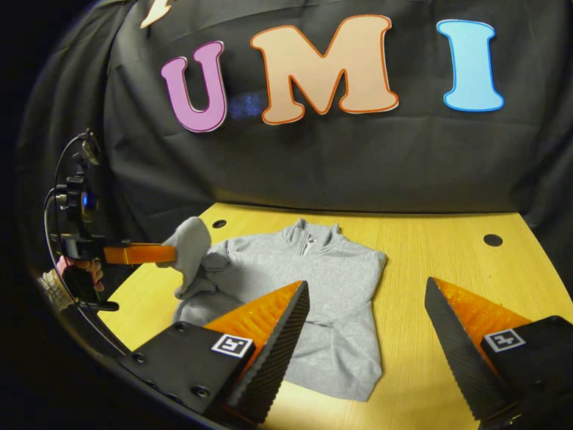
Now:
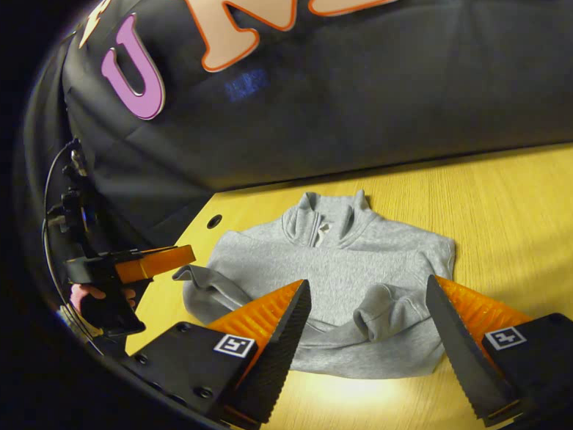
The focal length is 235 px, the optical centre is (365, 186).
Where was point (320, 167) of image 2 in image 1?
[310, 203]
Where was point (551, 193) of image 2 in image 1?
[452, 240]
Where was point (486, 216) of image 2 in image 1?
[406, 247]
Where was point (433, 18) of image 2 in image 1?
[407, 127]
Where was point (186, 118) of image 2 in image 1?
[229, 142]
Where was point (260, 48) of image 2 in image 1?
[302, 119]
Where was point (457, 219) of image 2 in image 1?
[389, 246]
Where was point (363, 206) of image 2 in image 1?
[338, 232]
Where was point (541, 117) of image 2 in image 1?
[462, 195]
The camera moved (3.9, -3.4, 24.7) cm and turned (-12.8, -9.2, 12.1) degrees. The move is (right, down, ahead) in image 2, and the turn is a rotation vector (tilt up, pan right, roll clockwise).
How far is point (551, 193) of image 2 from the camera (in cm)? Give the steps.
Match in image 1: (452, 240)
Lens distortion: too large to triangulate
Depth ≈ 27.2 cm
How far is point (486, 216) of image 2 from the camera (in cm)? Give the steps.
Match in image 1: (406, 247)
Lens distortion: too large to triangulate
Depth ≈ 28.6 cm
